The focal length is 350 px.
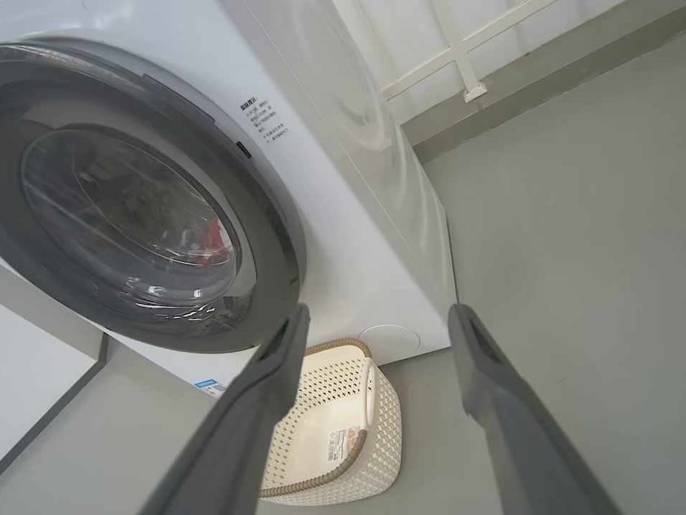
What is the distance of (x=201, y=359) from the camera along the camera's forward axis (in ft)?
2.397

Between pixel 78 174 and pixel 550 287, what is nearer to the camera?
pixel 78 174

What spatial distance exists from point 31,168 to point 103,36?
0.742 ft

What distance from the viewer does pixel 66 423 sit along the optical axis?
158.8 centimetres

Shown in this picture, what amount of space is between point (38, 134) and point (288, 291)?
340 millimetres

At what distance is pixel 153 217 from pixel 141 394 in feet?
3.211

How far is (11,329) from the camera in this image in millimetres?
1632

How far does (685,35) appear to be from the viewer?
87.3 cm

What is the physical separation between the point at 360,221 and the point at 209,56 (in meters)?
0.232

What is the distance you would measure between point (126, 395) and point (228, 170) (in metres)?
1.400

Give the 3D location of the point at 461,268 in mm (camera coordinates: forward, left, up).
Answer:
(768, -263, -25)

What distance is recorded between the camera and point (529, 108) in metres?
1.077

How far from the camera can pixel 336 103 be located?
0.495 meters

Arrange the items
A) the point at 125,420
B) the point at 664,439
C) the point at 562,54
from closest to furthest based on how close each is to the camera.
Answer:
the point at 664,439
the point at 562,54
the point at 125,420

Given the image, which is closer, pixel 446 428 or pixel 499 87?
pixel 446 428

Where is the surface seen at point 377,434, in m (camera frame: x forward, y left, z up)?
(0.480, -0.048, -0.252)

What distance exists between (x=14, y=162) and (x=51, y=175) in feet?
0.150

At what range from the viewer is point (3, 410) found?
5.581ft

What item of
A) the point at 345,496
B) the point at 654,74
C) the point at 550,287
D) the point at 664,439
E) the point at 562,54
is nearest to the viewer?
the point at 664,439

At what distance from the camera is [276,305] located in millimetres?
513

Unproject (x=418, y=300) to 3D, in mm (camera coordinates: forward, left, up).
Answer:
(536, -116, -66)

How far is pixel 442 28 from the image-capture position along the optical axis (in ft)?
3.716

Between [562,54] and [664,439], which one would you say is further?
[562,54]
